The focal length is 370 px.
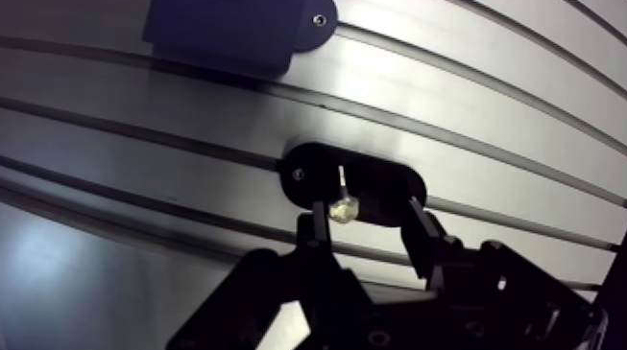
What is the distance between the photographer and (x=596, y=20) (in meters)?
0.239

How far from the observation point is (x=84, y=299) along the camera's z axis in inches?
10.05

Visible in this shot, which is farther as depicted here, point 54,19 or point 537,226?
point 537,226

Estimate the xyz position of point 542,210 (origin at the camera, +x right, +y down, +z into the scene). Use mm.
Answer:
(201, 30, 276)

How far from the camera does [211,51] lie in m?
0.161

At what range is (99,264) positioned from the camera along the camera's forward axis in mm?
247

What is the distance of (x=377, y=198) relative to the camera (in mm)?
224

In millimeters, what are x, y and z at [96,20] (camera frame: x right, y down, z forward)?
(-153, -111, 212)

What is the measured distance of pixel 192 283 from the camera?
25.7 cm

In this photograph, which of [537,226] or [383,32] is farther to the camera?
[537,226]

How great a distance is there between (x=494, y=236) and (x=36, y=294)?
16.05 inches

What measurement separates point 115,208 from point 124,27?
5.29 inches

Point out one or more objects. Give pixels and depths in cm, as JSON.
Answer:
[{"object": "black oval holder plate", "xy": [380, 183], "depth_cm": 23.4}, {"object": "blue block", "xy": [223, 31], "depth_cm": 15.9}]

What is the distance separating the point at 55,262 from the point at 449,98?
1.098ft

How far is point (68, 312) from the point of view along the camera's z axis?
0.258 m

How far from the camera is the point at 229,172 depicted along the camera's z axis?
0.816ft

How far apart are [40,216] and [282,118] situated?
0.682ft

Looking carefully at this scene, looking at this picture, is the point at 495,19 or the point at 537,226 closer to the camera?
the point at 495,19
